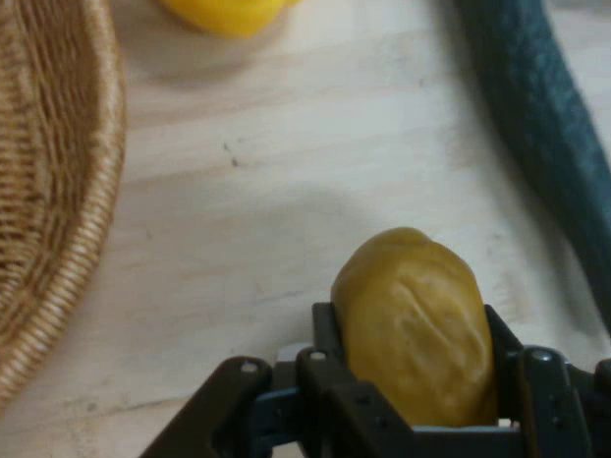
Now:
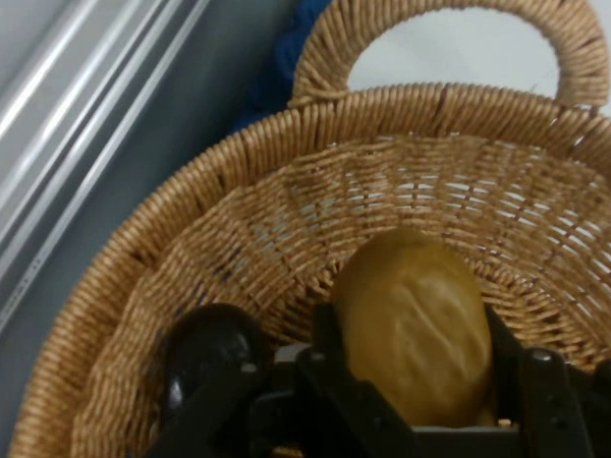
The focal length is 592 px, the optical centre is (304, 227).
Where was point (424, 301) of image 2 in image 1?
moved
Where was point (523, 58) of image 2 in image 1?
out of view
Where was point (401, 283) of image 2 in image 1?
moved
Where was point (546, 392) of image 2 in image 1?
on the gripper
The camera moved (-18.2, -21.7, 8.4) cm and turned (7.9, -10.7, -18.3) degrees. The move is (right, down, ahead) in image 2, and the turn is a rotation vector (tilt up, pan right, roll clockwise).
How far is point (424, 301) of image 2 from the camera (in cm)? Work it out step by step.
Match in image 1: it moved, so can't triangulate
Depth by eye ≈ 15.2 cm
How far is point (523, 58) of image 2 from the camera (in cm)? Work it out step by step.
Match in image 1: out of view, so can't triangulate
Depth by eye ≈ 42.3 cm
